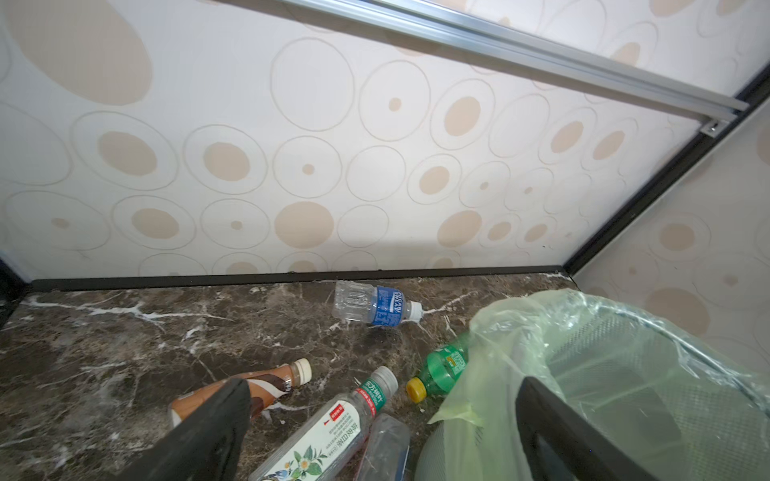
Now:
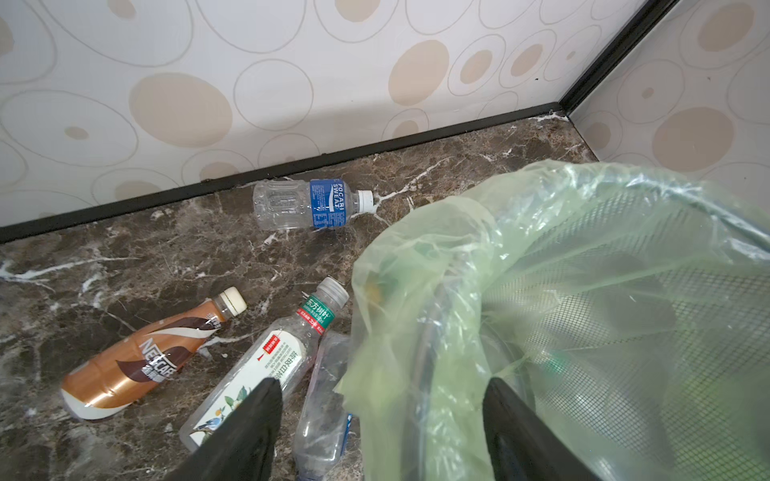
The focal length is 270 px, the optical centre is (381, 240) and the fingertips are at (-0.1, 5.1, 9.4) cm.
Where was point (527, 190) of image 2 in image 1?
[560, 299]
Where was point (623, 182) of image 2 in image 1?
[614, 309]
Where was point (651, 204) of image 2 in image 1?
[635, 327]
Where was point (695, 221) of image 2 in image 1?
[665, 344]
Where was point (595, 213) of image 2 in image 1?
[600, 330]
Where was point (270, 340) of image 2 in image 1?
[336, 409]
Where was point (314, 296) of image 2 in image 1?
[371, 379]
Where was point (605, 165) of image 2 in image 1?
[602, 298]
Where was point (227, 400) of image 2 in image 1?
[296, 455]
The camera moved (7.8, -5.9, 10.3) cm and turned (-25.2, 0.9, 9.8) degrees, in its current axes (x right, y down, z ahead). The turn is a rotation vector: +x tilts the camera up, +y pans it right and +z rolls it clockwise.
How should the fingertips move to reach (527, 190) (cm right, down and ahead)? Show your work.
In image 1: (560, 299)
Lens distortion: small, but non-square pixels can throw off triangulation
Depth: about 13.5 cm
Right of the camera = (x - centre x) * depth / focal length = (527 - 381) * 13.5 / 270 = 7.3 cm
Down from the camera = (y - centre y) * depth / focal length = (190 - 240) * 13.5 / 270 = -2.5 cm
From the fingertips = (right, down, depth) - fingertips = (7.3, -2.5, 13.5) - (-0.1, 5.1, 9.4) = (7.4, -7.6, 4.1) cm
Is that point where the fingertips would close? no
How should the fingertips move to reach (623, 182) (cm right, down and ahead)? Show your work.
In image 1: (614, 309)
Lens distortion: small, but non-square pixels can throw off triangulation
Depth: about 14.7 cm
Right of the camera: about 13.2 cm
Down from the camera: about -3.0 cm
From the fingertips = (right, down, depth) - fingertips = (13.2, -3.0, 14.7) - (-0.1, 5.1, 9.4) = (13.3, -8.1, 5.3) cm
Is that point where the fingertips would close? no
